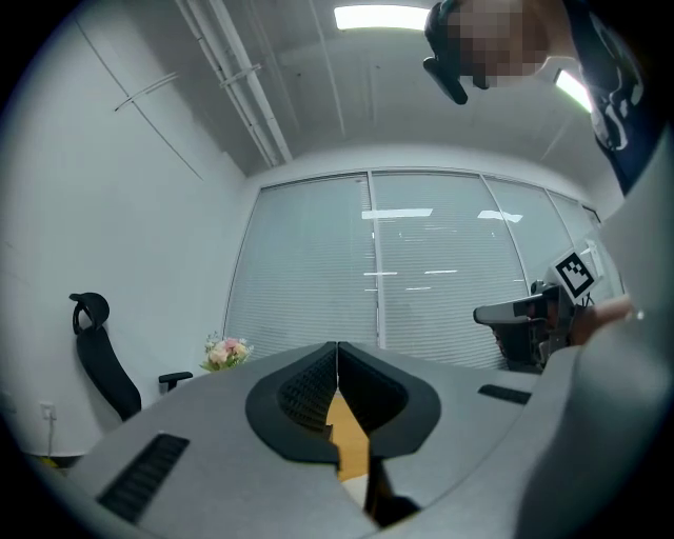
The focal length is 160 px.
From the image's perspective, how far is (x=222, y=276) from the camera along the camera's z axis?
3.858 ft

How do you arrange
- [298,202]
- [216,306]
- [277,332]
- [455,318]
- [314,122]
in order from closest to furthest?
[455,318] < [277,332] < [216,306] < [298,202] < [314,122]

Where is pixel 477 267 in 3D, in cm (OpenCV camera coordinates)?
(93.5, 0.2, 85.3)

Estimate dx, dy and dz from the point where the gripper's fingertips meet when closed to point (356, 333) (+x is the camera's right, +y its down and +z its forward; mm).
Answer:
(107, 326, 765)

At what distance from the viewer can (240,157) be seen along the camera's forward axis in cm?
155.2

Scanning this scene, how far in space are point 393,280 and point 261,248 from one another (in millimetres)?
1035

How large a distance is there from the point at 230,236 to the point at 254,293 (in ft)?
2.23

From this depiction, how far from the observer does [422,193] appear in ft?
3.77

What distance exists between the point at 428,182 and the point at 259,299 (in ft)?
5.50

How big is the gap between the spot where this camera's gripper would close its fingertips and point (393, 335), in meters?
0.85

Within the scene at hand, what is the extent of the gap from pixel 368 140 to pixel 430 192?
1032mm

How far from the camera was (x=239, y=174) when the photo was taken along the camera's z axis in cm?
155.3

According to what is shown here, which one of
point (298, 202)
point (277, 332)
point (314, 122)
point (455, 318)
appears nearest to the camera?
point (455, 318)

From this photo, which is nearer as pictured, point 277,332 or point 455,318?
point 455,318

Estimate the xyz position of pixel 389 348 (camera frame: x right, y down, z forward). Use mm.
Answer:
(291, 452, 801)

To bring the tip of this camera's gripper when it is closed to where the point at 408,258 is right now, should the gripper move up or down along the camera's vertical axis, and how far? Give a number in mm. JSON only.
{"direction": "up", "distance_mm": 113}

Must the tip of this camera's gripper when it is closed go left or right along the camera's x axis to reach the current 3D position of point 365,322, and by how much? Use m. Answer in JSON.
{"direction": "right", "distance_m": 0.162}

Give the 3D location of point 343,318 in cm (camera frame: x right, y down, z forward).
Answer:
(4.3, 30.3, 92.0)

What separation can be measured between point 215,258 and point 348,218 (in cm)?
117.7

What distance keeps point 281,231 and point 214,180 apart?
89.5 centimetres

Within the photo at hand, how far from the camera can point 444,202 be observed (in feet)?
3.54

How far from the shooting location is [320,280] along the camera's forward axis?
40.86 inches

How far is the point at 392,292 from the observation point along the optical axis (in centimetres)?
92.0

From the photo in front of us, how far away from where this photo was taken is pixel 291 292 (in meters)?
1.05

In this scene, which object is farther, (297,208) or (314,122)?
(314,122)

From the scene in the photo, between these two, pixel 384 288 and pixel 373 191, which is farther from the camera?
pixel 373 191

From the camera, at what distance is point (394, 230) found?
1.07 metres
